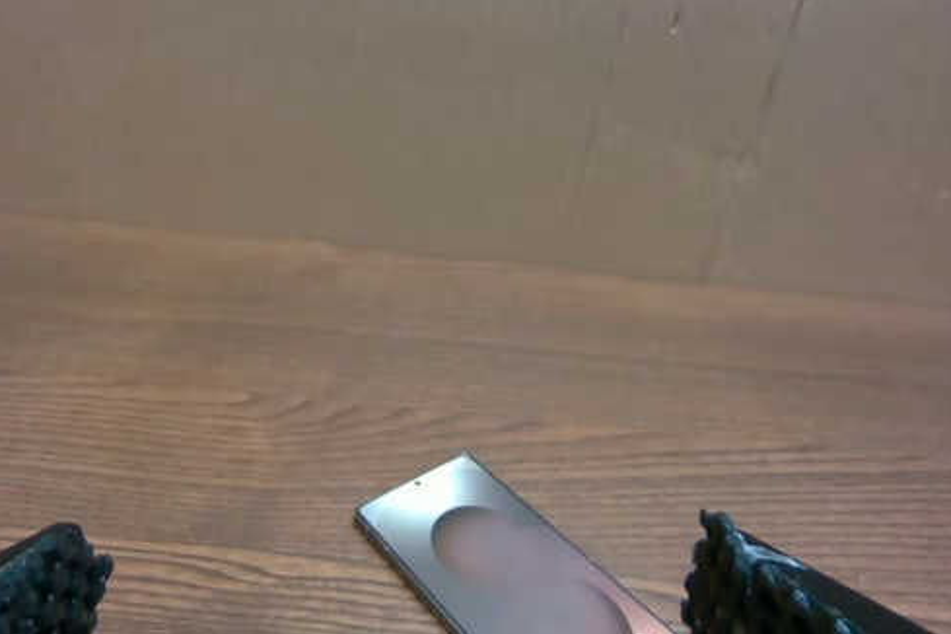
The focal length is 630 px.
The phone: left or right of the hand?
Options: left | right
right
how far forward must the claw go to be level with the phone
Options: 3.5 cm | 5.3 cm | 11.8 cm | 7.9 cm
11.8 cm
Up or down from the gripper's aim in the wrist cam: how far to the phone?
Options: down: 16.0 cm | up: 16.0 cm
down: 16.0 cm
